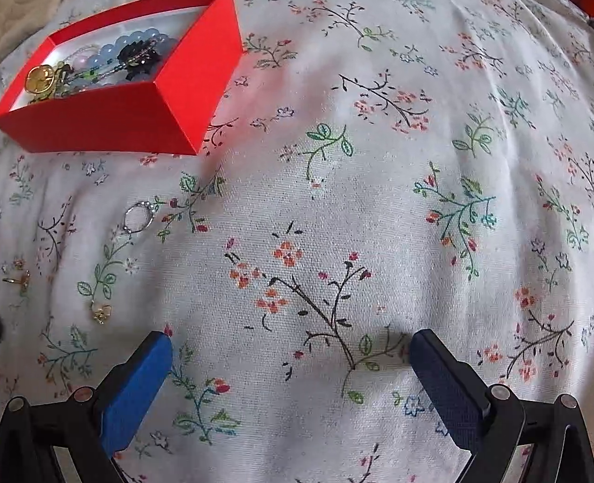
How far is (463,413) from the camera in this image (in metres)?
0.062

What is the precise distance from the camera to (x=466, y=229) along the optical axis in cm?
11.6

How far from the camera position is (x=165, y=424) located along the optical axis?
0.314 ft

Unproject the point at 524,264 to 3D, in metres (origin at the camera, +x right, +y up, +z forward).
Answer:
(0.114, -0.010, 0.110)

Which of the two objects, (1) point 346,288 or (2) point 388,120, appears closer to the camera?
(1) point 346,288

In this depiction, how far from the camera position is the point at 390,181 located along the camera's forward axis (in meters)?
0.124

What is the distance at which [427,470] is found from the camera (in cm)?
8.4

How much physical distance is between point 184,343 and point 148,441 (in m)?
0.054

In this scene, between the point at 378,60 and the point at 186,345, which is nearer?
the point at 186,345

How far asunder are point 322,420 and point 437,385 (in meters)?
0.046

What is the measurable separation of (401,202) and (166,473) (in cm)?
16.4

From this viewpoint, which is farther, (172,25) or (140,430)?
(172,25)

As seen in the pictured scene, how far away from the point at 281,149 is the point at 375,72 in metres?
0.084

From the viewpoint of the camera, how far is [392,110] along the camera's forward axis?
137 millimetres

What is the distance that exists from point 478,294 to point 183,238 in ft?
0.443

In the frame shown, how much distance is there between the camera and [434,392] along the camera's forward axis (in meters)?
0.082

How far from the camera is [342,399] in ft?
0.323

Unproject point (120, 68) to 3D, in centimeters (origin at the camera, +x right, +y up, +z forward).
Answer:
(-9.7, 9.8, 11.5)

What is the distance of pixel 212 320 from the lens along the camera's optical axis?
4.33 inches

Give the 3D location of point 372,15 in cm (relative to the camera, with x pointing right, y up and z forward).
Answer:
(5.8, 17.2, 16.3)

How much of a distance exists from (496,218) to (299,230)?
99 millimetres
